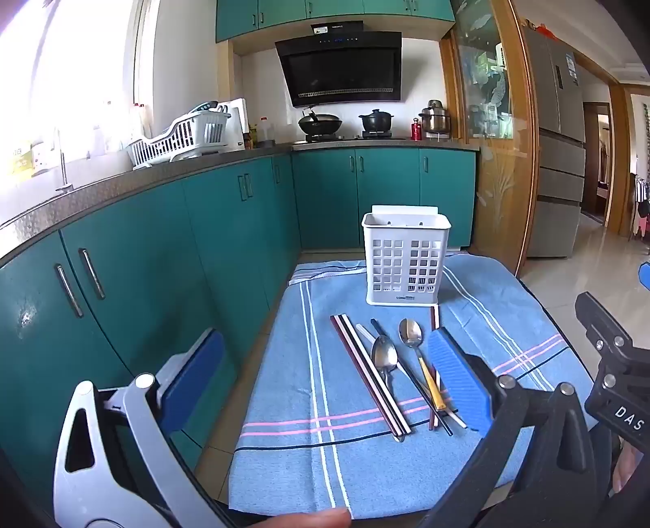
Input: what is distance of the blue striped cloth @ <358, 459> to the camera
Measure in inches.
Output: 7.9 in
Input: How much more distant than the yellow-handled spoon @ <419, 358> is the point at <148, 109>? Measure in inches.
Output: 21.7 in
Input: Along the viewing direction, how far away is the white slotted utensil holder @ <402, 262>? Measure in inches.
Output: 15.9 in
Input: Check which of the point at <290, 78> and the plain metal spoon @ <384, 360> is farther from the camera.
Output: the point at <290, 78>
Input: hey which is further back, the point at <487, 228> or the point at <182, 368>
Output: the point at <487, 228>
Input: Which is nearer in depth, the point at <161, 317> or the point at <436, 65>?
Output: the point at <161, 317>
